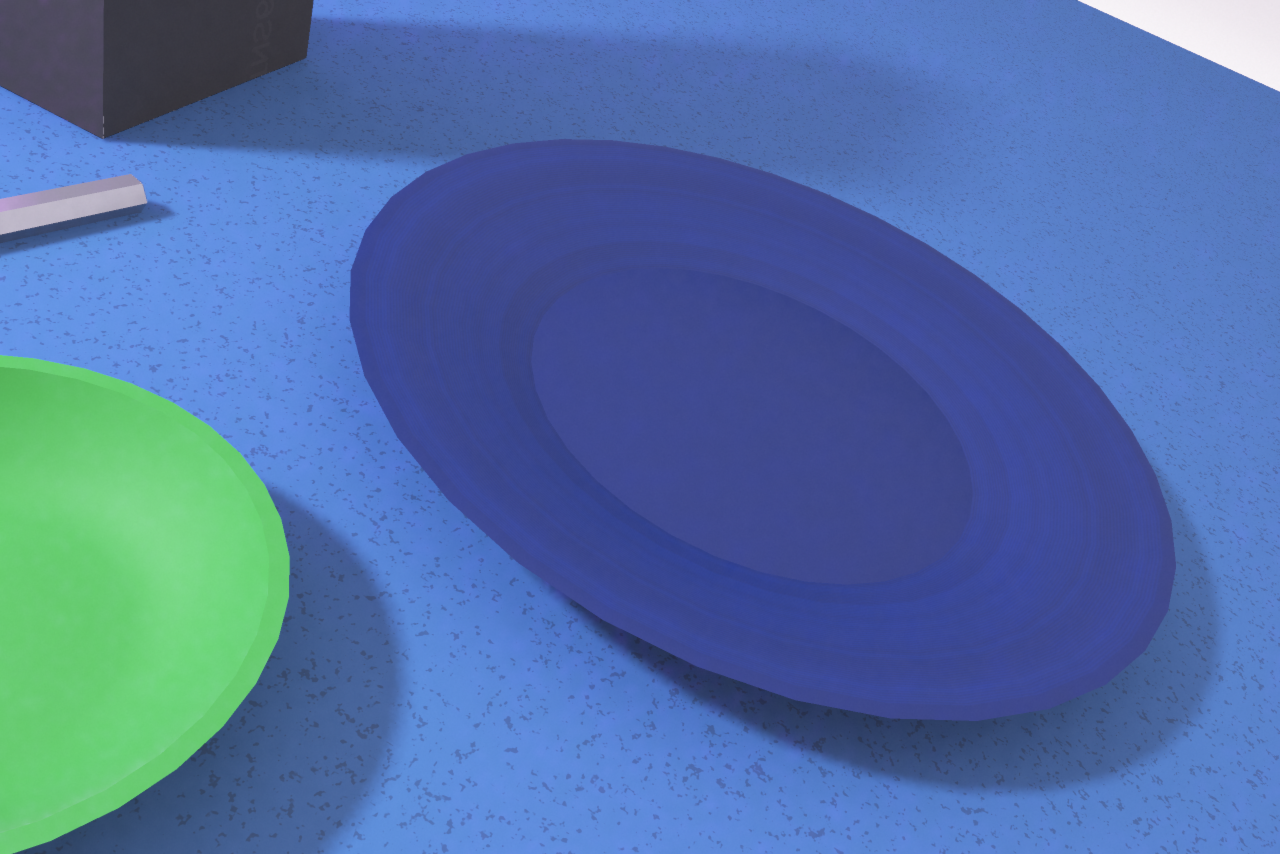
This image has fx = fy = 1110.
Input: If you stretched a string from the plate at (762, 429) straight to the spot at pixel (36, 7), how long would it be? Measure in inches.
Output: 7.7 inches
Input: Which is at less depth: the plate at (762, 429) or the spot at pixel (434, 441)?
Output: The spot at pixel (434, 441)
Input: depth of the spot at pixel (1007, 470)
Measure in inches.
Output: 10.7 inches
